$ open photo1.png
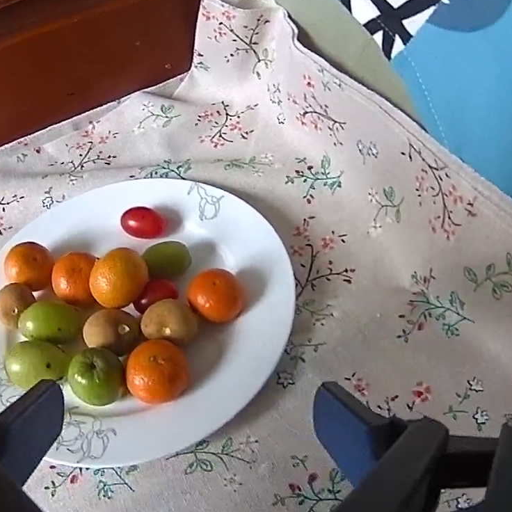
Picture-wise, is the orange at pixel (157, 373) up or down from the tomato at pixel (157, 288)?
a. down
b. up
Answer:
a
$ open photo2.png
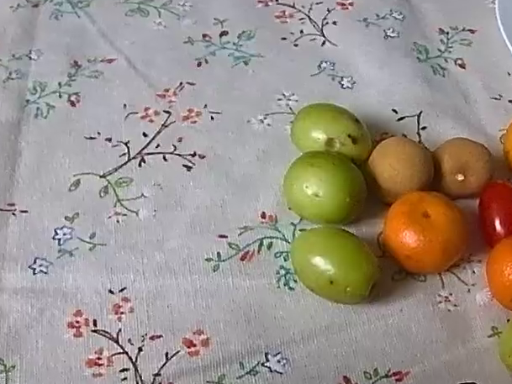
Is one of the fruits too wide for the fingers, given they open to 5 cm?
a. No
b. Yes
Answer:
a
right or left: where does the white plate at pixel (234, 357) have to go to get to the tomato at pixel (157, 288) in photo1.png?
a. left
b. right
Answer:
a
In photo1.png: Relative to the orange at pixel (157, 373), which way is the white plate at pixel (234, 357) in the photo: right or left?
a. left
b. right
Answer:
b
